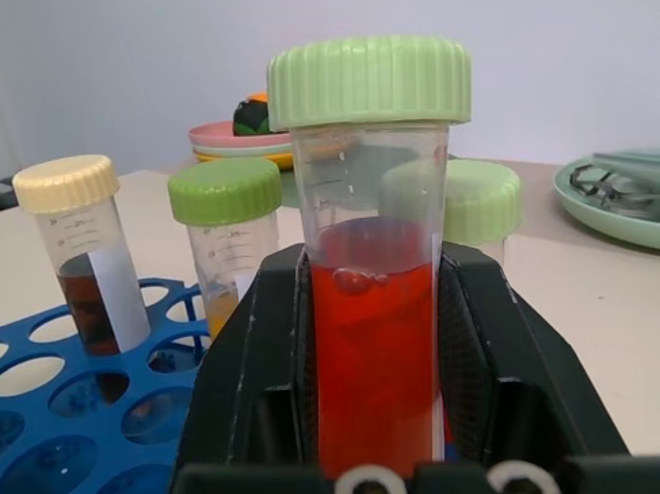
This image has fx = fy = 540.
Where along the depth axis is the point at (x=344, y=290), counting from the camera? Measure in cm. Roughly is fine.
8cm
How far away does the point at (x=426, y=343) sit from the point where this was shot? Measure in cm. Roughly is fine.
9cm
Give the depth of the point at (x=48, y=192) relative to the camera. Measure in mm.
173mm
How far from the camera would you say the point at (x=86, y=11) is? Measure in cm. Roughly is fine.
86cm
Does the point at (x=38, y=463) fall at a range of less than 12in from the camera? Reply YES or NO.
YES
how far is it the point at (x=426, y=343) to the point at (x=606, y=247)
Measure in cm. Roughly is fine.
33cm
